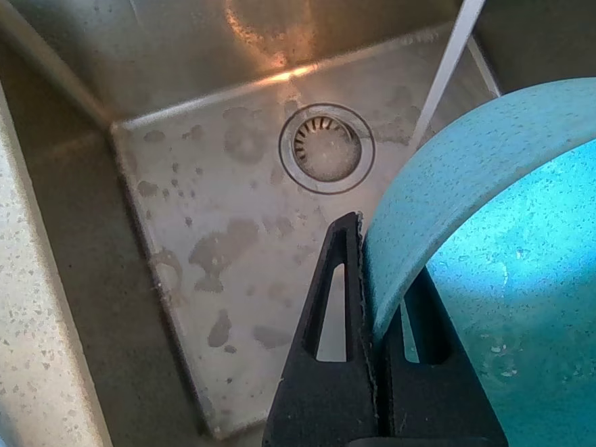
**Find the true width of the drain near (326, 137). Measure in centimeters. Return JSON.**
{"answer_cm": 11.5}

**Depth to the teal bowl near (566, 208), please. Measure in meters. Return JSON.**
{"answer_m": 0.137}

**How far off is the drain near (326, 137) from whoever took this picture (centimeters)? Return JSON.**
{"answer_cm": 54.0}

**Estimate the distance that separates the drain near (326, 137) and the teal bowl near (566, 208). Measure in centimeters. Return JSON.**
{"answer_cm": 42.8}

